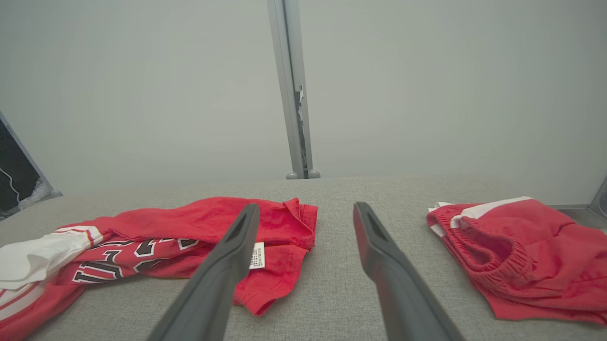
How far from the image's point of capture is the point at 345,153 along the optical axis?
73.6 centimetres

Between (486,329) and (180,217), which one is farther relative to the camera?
(180,217)

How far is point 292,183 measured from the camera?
0.45m

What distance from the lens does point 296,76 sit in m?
0.64

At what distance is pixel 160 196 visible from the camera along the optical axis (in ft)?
1.51

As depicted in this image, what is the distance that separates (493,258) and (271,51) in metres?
0.64

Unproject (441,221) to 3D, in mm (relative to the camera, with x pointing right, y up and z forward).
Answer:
(159, -36, 264)

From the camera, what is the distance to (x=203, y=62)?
2.068 ft

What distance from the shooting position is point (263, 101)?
2.195 feet

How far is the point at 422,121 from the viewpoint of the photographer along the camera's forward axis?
657mm

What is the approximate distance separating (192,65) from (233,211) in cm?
56.1

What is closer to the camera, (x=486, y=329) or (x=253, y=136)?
(x=486, y=329)

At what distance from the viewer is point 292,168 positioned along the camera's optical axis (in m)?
0.78

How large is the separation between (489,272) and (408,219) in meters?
0.13

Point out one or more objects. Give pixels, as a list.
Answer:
- label (256,256)

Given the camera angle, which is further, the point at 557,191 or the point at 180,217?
the point at 557,191

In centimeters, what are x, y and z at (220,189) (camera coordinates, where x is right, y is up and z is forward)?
(-16.2, 0.1, 46.6)

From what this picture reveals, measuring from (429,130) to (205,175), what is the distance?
0.73 metres
